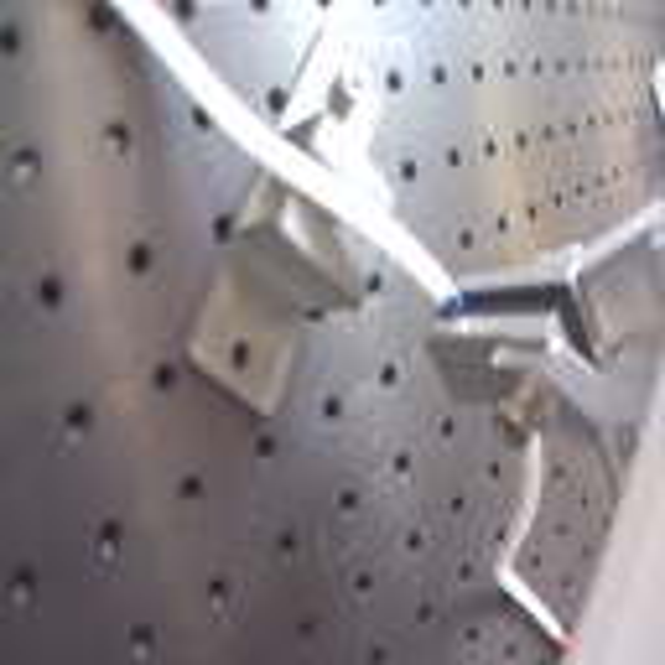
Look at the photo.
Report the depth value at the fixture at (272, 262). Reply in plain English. The camera sees the fixture at (272, 262) at a depth of 14.2 centimeters.
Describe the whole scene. A shiny metal board with a grid of dark holes fills the background. A bent grey metal bracket is mounted on it, and a thick white cable passes over the bracket to a grey clamp-like part on the right. A thinner pale cable with a red end is below that part.
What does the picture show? A blurry close-up of a metal surface with rows of holes, with grey brackets and white cables in front of it.
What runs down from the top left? It is a thick white cable.
